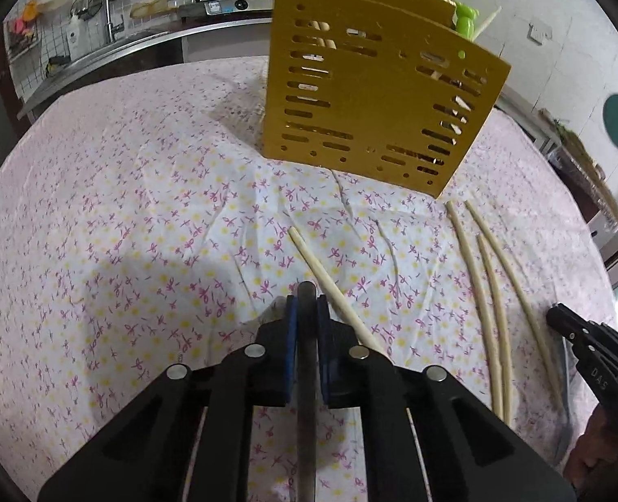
depth at the point at x=440, y=216: 17.6 cm
the point at x=271, y=414 depth estimate: 9.7 cm
distance from the point at x=271, y=414 to the point at x=323, y=263: 8.5 cm
depth of the point at x=223, y=93: 22.3 cm
direct distance the point at x=305, y=374–the point at x=103, y=212: 16.7 cm
the point at x=305, y=374 camera distance: 10.5 cm
the point at x=323, y=263 depth estimate: 14.0 cm
